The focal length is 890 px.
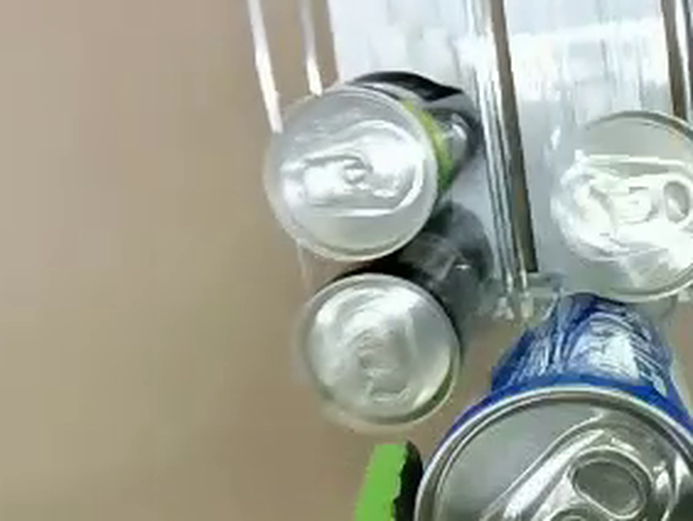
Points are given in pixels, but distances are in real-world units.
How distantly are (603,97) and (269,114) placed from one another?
5.78 inches

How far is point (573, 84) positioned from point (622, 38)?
0.028 m

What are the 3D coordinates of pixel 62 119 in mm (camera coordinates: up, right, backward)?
(68, -142, -425)

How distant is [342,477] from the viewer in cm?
43.4

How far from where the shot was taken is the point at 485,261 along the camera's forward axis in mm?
363

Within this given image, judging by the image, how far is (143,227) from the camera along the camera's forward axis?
0.427m

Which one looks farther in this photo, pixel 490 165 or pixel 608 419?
pixel 490 165

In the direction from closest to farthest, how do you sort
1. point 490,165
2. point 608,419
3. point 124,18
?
point 608,419 → point 490,165 → point 124,18

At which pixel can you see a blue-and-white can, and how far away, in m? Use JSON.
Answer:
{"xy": [573, 509], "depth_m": 0.131}

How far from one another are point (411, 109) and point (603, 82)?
12.6cm

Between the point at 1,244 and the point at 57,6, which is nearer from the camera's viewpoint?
the point at 57,6

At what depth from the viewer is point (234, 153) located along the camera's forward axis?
0.405 m

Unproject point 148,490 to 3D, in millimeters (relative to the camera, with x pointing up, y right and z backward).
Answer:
(-123, -110, -468)

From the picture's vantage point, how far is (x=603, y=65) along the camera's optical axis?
0.343m

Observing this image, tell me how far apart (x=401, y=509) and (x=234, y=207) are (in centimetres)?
28.9

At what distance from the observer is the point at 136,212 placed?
427 millimetres

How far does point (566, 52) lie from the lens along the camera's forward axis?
0.346 meters

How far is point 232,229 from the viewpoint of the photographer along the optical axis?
1.362ft
